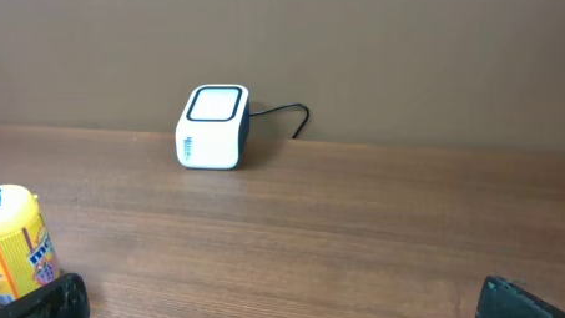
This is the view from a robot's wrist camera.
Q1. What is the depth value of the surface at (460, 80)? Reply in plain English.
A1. Around 58.2 centimetres.

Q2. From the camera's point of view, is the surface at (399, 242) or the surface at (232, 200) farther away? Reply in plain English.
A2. The surface at (232, 200) is the farther one.

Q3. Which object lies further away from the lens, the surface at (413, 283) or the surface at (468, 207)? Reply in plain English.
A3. My answer is the surface at (468, 207).

